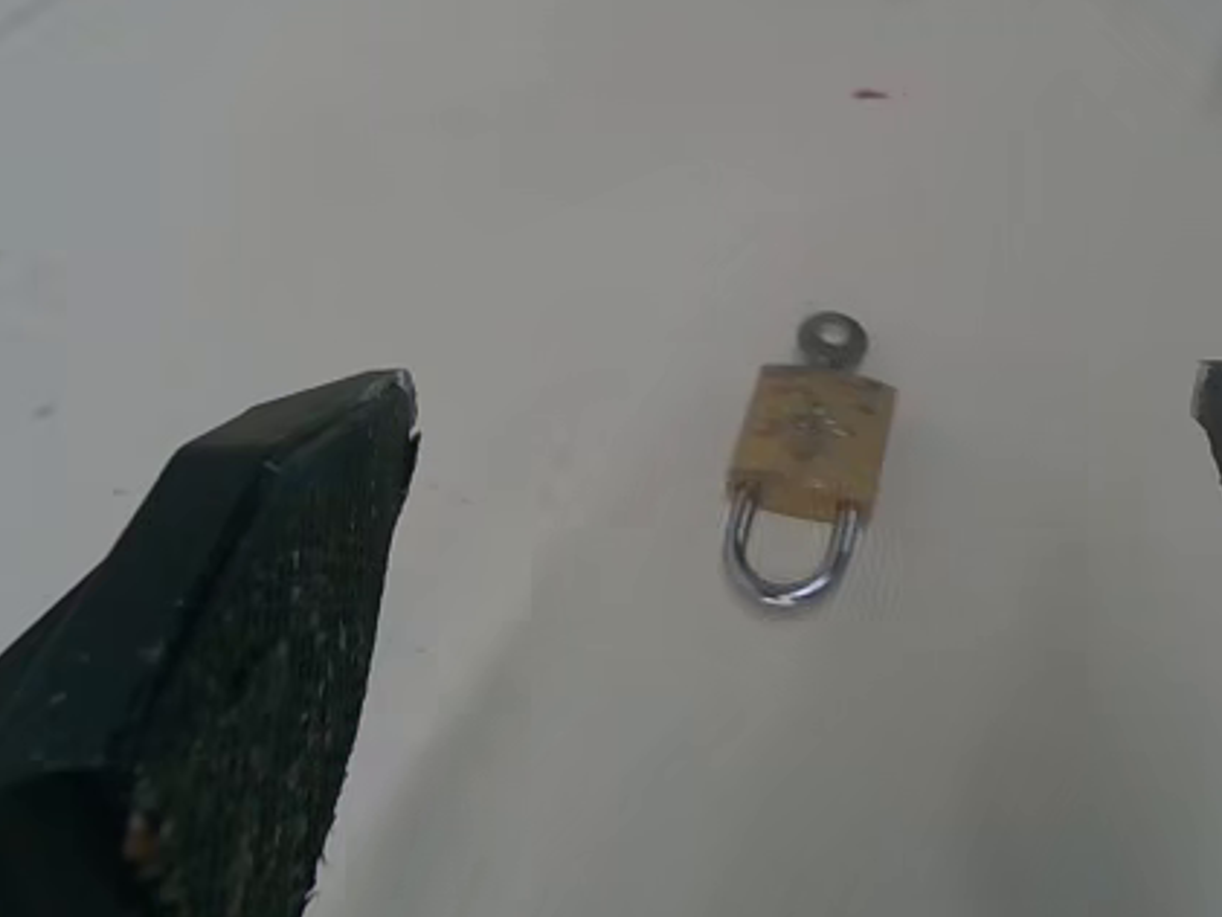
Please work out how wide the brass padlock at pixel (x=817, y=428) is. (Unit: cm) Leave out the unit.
2.5
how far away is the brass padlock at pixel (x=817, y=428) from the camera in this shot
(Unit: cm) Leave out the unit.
19.3
